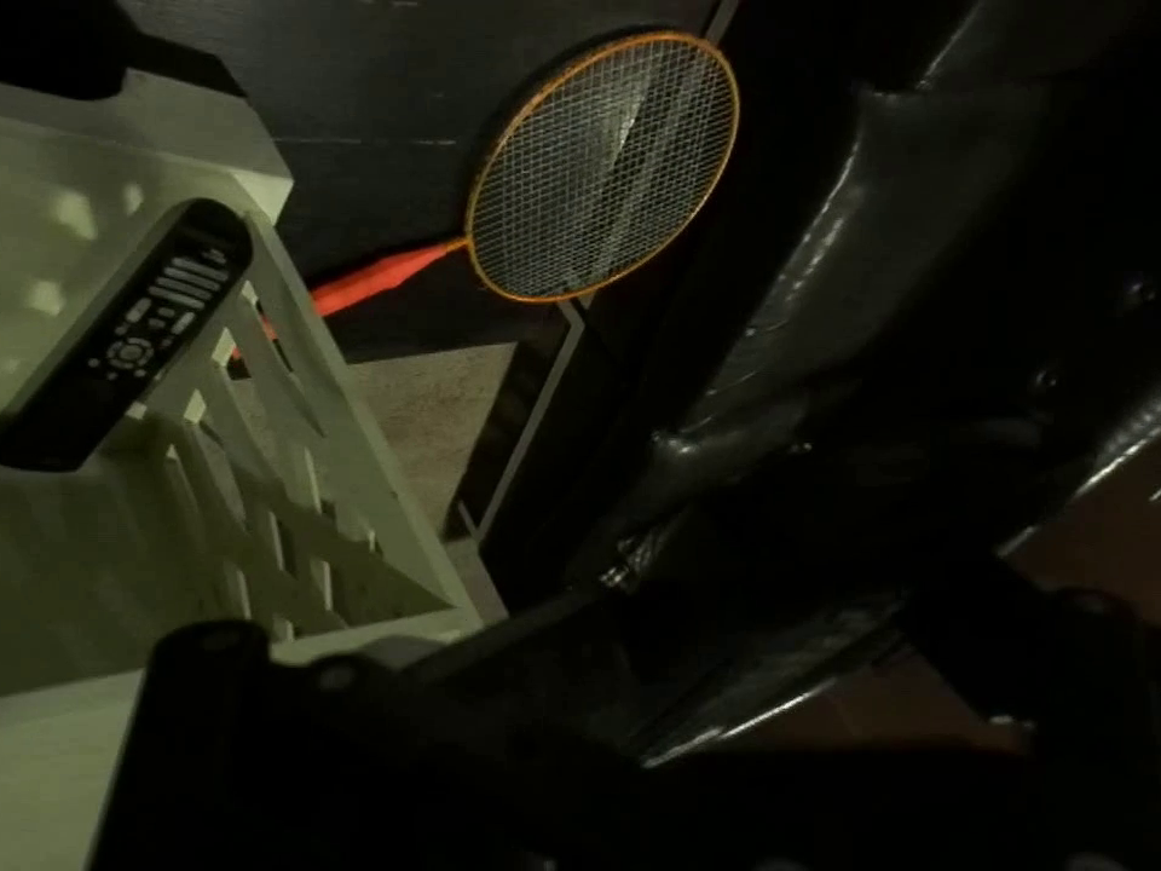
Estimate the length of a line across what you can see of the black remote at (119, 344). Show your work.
Actual size ≈ 5.1 cm
Endpoints: (95, 323), (156, 376)
Size in pixels = √((156 - 95)² + (376 - 323)²) = 81 px
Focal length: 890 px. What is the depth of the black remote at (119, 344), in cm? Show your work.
Depth = focal length · actual size / size in pixels = 890 · 5.1 / 81 = 56.0 cm
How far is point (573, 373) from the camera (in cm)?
152.6
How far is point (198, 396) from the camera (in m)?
0.610
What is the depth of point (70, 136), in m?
0.462
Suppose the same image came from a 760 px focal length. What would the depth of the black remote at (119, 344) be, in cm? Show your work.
Depth = focal length · actual size / size in pixels = 760 · 5.1 / 81 = 47.9 cm
